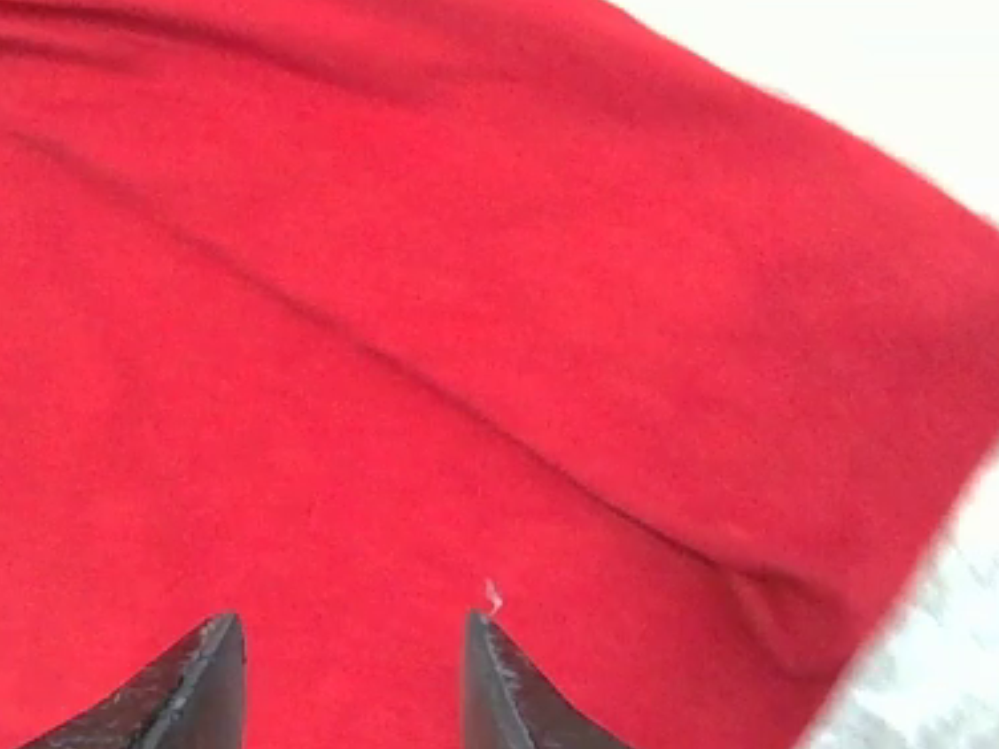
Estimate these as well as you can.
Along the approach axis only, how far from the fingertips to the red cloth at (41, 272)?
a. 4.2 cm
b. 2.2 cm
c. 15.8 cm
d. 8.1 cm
c
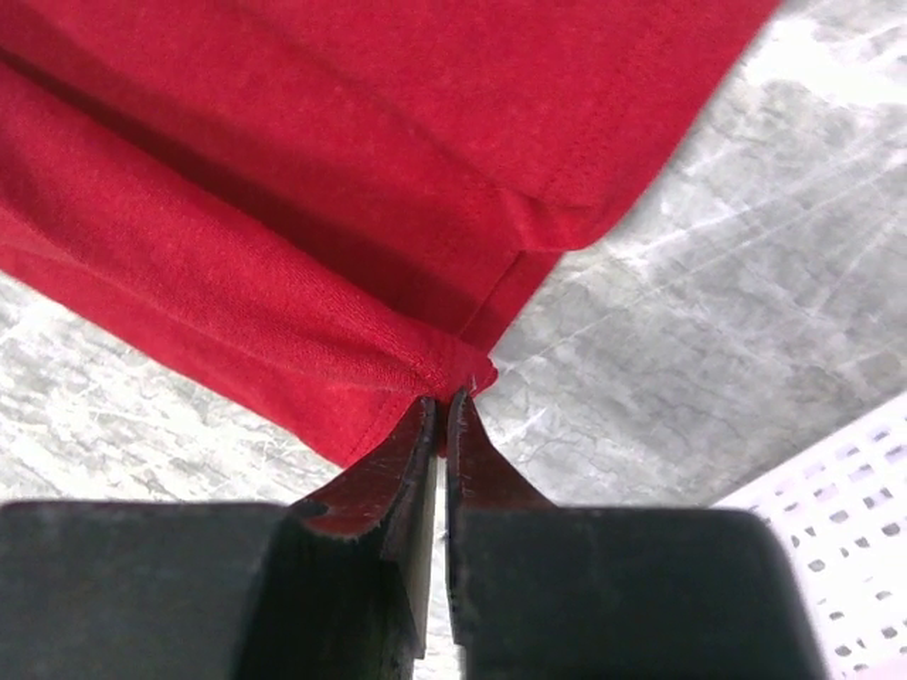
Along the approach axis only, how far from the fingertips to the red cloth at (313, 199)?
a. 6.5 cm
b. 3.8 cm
a
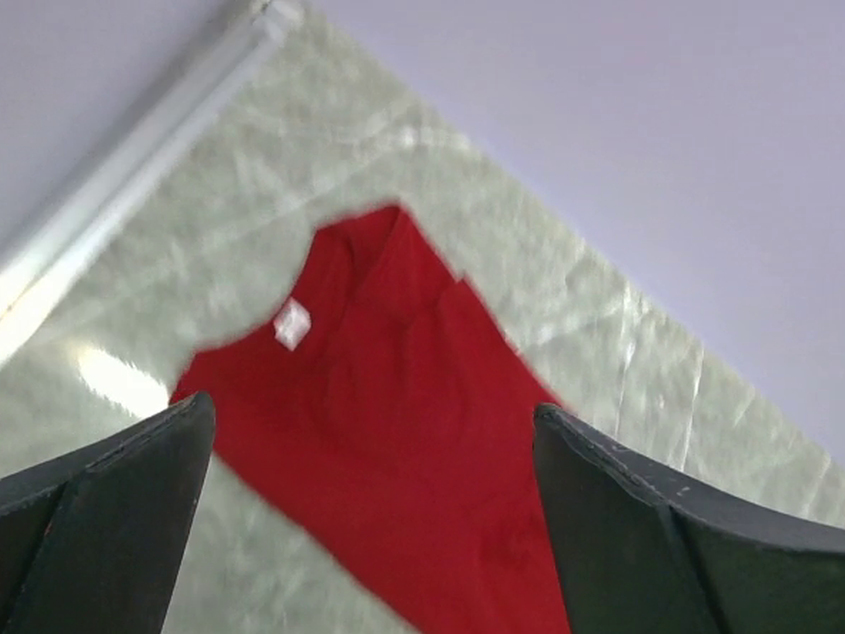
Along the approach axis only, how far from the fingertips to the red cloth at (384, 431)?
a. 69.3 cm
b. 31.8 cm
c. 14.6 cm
c
